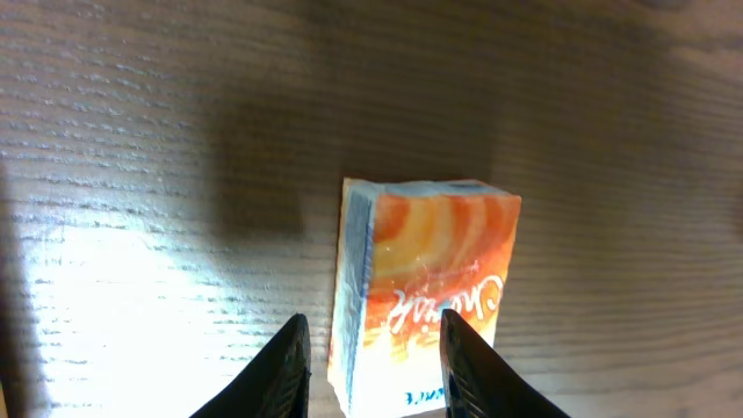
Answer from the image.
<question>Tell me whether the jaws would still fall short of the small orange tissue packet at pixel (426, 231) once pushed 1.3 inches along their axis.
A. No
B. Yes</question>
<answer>A</answer>
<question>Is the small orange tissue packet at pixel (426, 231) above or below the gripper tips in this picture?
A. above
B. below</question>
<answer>A</answer>
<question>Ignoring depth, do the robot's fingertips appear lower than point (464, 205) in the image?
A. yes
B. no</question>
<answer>A</answer>
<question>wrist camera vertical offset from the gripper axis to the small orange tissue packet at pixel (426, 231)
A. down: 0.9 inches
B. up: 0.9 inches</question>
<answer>B</answer>
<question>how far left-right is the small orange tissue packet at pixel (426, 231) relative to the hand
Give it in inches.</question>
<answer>right: 0.6 inches</answer>
